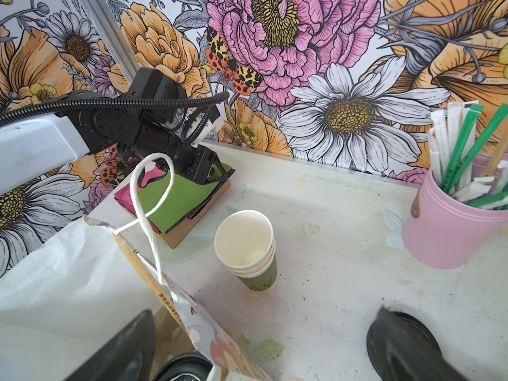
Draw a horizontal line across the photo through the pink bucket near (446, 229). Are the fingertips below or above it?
below
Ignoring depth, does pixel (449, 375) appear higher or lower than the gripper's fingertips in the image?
lower
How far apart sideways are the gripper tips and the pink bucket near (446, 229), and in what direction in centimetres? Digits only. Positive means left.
-26.3
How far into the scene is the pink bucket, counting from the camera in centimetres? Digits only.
32.6
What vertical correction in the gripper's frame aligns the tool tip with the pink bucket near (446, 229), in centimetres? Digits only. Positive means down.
10.5
